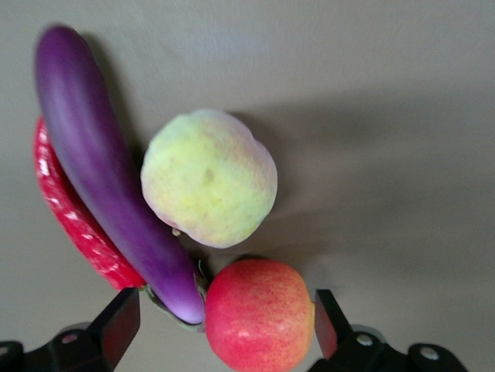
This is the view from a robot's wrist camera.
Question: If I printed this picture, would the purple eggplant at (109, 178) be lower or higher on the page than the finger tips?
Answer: higher

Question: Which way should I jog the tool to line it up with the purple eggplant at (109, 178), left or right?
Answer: left

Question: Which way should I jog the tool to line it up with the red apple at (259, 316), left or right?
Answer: right

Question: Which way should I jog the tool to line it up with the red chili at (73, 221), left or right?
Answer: left

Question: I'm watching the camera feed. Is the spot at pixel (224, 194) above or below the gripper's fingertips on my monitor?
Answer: above

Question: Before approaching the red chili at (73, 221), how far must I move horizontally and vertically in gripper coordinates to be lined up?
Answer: left by 110 mm, up by 31 mm

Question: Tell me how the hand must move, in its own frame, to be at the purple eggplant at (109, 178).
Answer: left by 75 mm, up by 62 mm, forward by 27 mm

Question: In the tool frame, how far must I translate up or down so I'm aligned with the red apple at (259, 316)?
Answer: down by 22 mm

